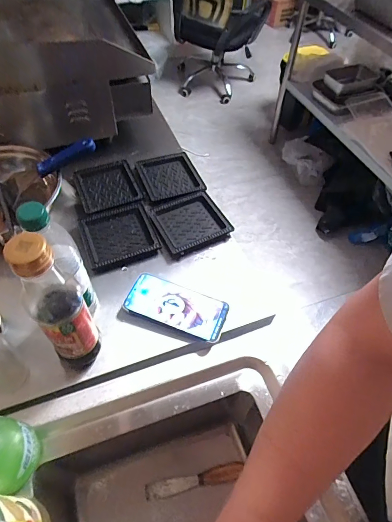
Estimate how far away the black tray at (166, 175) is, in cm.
78.0
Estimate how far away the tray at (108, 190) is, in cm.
75.3
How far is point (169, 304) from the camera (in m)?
0.57
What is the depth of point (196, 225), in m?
0.69
